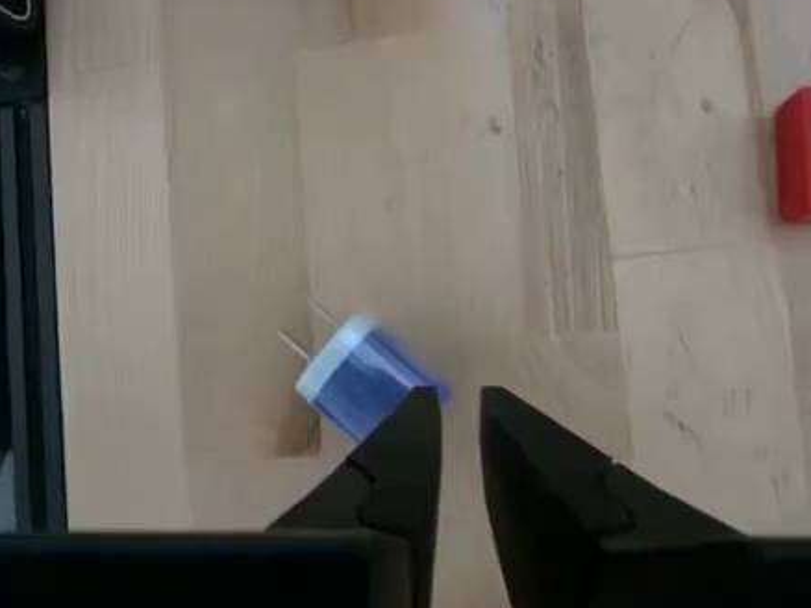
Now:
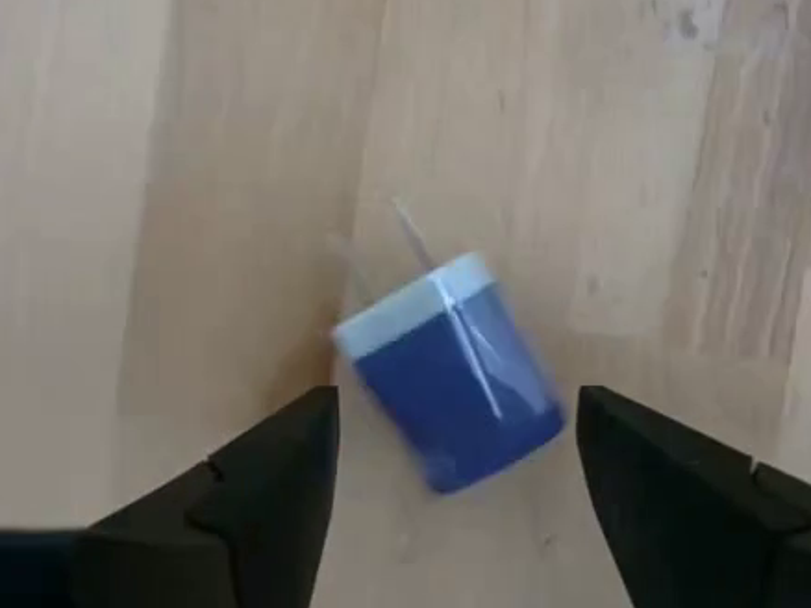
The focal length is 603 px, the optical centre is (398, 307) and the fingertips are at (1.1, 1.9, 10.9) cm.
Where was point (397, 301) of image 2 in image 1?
[321, 358]
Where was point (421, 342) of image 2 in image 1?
[341, 378]
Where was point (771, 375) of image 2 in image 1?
[608, 341]
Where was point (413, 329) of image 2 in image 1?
[334, 372]
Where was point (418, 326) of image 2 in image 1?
[336, 369]
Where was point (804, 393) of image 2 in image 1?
[633, 347]
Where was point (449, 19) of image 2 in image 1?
[341, 162]
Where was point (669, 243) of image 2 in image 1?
[517, 267]
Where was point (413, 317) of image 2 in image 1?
[332, 365]
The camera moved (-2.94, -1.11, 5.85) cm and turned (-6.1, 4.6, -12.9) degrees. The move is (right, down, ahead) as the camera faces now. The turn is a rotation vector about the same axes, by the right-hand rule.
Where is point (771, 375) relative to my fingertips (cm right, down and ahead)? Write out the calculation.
Same point in image 1: (608, 341)
Lens distortion: small
Without the rotation = (608, 341) rotated by (6.1, -4.6, 12.9) degrees = (549, 317)
Disparity in x = 549 − 771 = -222 px
Pixels from centre = 549 − 398 = 151 px
Depth = (focal length × move right − pixels from centre × move ahead) / disparity = (603 × (-2.94) − 151 × 5.85) / (-222) = (-1772.82 − 883.35) / (-222) = -2656.17 / (-222) = 12.0 cm
Right of the camera = (x − centre x) × depth / focal length = (771 − 398) × 12.0 / 603 = 7.4 cm
Down from the camera = (y − centre y) × depth / focal length = (375 − 307) × 12.0 / 603 = 1.4 cm
From the fingertips = (right, down, depth) − fingertips = (7.4, 1.4, 12.0) − (1.1, 1.9, 10.9) = (6.3, -0.5, 1.1) cm
Between the fingers? no
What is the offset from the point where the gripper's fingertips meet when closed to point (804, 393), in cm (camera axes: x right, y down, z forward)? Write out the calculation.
Same point in image 1: (633, 347)
Lens distortion: small
Without the rotation = (633, 347) rotated by (6.1, -4.6, 12.9) degrees = (571, 328)
Disparity in x = 571 − 804 = -233 px
Pixels from centre = 571 − 398 = 173 px
Depth = (focal length × move right − pixels from centre × move ahead) / disparity = (603 × (-2.94) − 173 × 5.85) / (-233) = (-1772.82 − 1012.05) / (-233) = -2784.87 / (-233) = 12.0 cm
Right of the camera = (x − centre x) × depth / focal length = (804 − 398) × 12.0 / 603 = 8.1 cm
Down from the camera = (y − centre y) × depth / focal length = (393 − 307) × 12.0 / 603 = 1.7 cm
From the fingertips = (right, down, depth) − fingertips = (8.1, 1.7, 12.0) − (1.1, 1.9, 10.9) = (7.0, -0.2, 1.1) cm
Between the fingers? no
